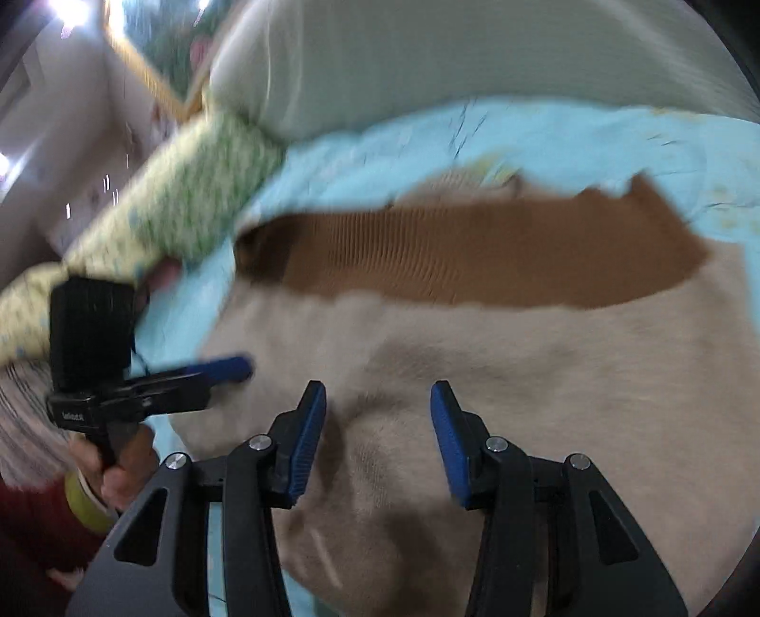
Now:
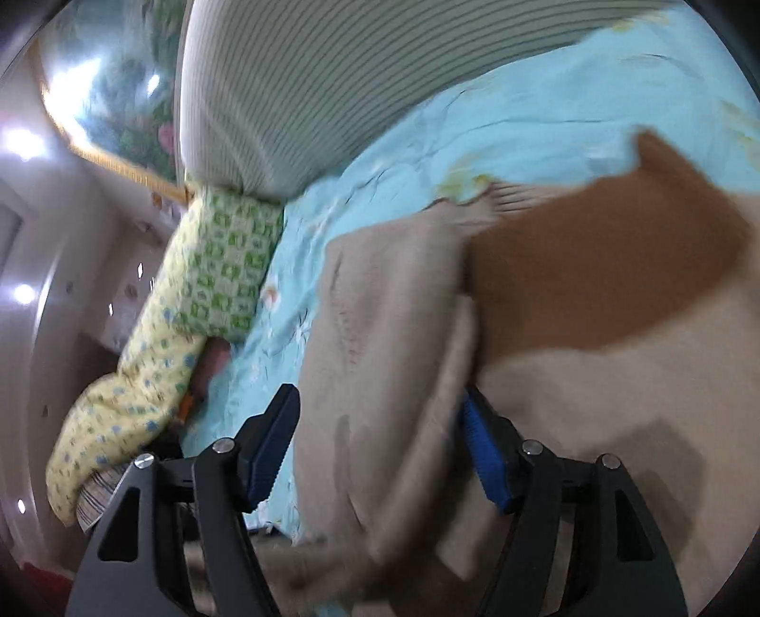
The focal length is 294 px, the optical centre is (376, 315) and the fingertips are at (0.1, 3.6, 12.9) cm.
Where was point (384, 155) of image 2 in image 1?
[415, 129]
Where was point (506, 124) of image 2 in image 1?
[537, 139]
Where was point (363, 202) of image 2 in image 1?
[383, 164]
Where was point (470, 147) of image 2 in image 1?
[500, 147]
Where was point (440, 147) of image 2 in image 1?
[473, 138]
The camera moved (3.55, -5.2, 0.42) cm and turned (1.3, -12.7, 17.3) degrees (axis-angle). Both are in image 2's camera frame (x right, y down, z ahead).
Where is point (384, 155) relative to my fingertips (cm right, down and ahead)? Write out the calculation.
In image 1: (415, 129)
Lens distortion: too large to triangulate
Depth ≈ 29.1 cm
Right of the camera ≈ 0.9 cm
Down from the camera ≈ -17.7 cm
Offset = (right, down, depth) − fingertips = (0.9, -17.7, 29.1) − (0.1, 3.6, 12.9) = (0.8, -21.3, 16.2) cm
Is that point where the fingertips would close? no
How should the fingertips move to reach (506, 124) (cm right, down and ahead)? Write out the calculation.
In image 1: (537, 139)
Lens distortion: too large to triangulate
Depth ≈ 16.2 cm
Right of the camera ≈ 9.3 cm
Down from the camera ≈ -13.7 cm
Offset = (right, down, depth) − fingertips = (9.3, -13.7, 16.2) − (0.1, 3.6, 12.9) = (9.2, -17.3, 3.3) cm
Is that point where the fingertips would close? no
